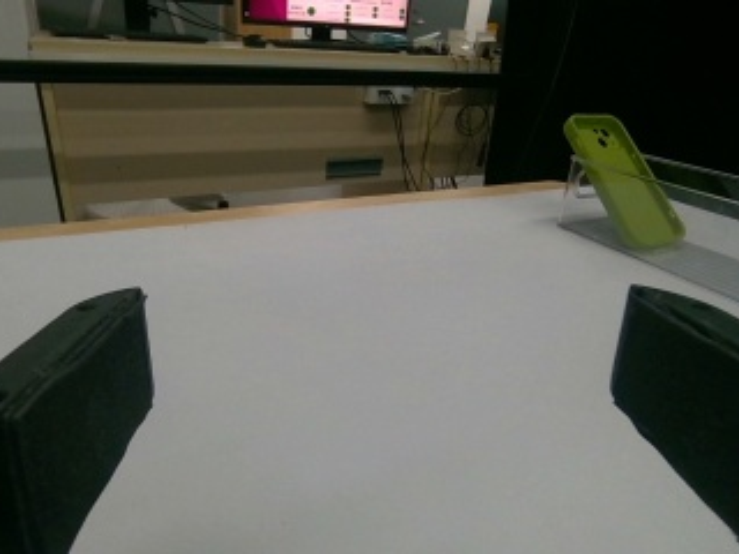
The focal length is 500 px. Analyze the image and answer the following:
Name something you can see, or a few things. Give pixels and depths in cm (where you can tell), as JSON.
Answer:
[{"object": "lit monitor", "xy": [326, 10]}, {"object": "phone case", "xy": [626, 178], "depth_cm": 46.8}]

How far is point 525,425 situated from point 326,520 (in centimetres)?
11.5

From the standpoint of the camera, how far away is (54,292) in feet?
1.080

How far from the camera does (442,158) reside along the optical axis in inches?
73.71

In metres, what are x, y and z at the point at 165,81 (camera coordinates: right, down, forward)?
(-0.439, -0.419, 1.037)

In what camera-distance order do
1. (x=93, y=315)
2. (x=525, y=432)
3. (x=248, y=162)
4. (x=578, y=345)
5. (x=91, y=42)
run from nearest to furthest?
(x=93, y=315)
(x=525, y=432)
(x=578, y=345)
(x=91, y=42)
(x=248, y=162)

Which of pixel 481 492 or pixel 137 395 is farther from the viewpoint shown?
pixel 481 492

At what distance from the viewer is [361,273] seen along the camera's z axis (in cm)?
40.1

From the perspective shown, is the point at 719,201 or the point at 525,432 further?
the point at 719,201

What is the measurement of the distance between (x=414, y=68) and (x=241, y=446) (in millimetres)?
1577

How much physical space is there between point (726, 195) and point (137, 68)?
40.19 inches

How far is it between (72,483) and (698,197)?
479 millimetres

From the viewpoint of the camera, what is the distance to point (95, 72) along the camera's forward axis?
3.152ft

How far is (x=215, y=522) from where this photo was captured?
0.612 ft

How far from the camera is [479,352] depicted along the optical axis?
1.027ft

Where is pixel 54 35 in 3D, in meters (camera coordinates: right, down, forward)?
(-0.826, -0.634, 1.238)

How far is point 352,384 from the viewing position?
273 mm

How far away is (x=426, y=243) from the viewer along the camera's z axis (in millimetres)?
472
